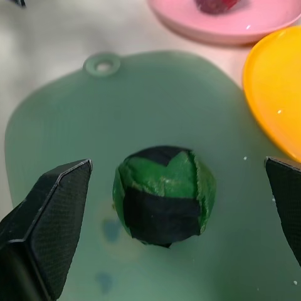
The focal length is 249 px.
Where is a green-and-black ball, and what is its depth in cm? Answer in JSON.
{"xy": [164, 194], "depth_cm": 12.8}
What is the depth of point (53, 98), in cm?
22.9
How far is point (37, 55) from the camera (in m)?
0.261
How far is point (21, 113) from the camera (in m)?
0.220
